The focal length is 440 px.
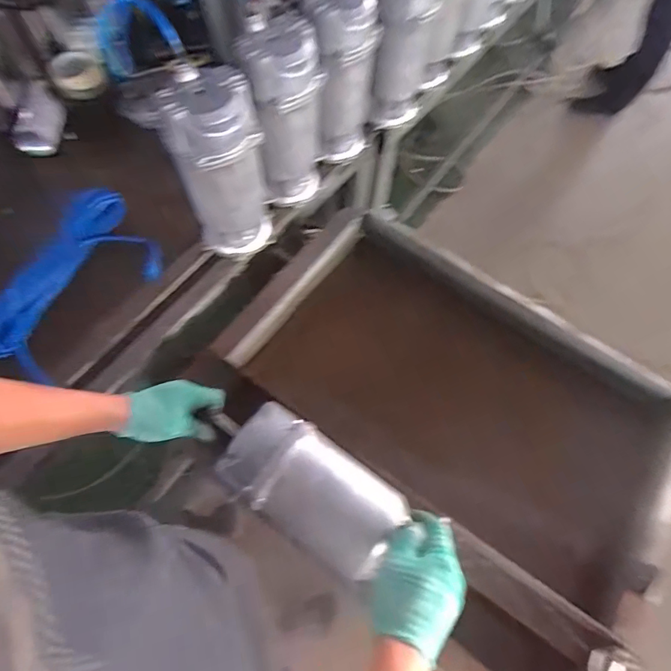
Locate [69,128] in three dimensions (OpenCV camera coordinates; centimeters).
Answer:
(-60.5, -47.1, 99.0)

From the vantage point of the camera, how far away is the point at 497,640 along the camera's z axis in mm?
726

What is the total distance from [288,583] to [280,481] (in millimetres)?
975

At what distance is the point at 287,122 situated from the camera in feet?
2.417

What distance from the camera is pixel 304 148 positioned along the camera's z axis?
0.835m

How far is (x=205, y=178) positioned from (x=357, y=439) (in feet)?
2.917

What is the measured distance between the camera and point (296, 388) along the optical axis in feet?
4.054

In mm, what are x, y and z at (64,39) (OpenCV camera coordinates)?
(-645, -705, 1036)

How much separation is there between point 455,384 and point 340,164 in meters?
0.670

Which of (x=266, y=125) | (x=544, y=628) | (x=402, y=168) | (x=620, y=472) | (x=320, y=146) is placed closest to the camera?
(x=544, y=628)

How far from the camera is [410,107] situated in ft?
3.310

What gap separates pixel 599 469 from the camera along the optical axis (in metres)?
1.129

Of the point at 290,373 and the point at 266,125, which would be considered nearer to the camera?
the point at 266,125

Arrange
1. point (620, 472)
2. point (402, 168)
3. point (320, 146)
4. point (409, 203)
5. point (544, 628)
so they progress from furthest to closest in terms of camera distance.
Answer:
point (402, 168) → point (409, 203) → point (620, 472) → point (320, 146) → point (544, 628)

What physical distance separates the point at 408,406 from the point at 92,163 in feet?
3.393

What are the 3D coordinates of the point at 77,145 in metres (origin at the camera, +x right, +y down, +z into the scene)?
(-0.599, -0.440, 1.009)

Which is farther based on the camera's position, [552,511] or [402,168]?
[402,168]

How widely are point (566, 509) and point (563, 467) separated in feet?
0.358

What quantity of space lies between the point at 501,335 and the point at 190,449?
92.4cm

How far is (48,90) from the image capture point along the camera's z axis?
0.937 meters

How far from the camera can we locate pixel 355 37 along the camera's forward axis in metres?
0.760

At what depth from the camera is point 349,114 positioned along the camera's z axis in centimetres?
89.5

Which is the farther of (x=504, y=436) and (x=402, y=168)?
(x=402, y=168)
